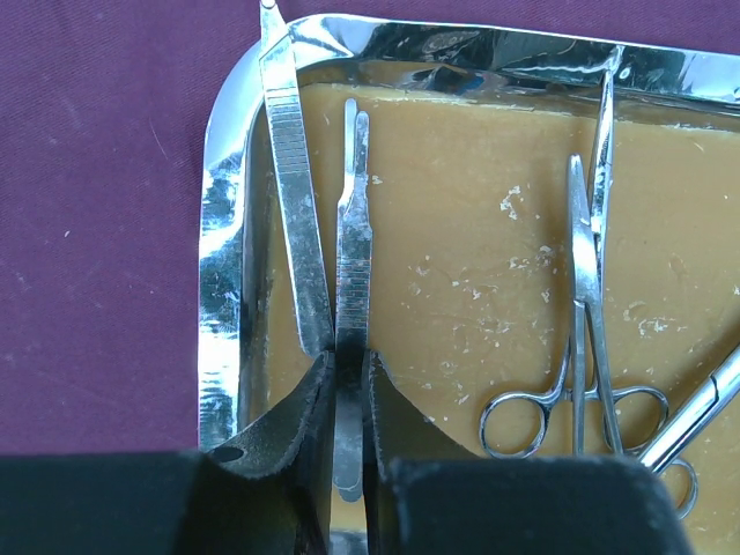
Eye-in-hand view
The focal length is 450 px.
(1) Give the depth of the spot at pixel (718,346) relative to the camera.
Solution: 0.153 m
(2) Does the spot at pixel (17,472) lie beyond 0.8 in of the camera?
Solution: yep
